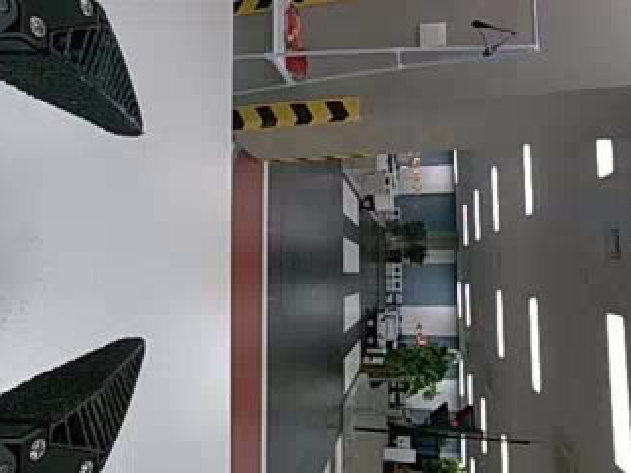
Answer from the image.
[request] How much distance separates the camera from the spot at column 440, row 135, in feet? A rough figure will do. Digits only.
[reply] 8
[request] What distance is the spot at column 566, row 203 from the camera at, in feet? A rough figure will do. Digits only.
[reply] 16
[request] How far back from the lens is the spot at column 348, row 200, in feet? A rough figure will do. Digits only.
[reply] 23
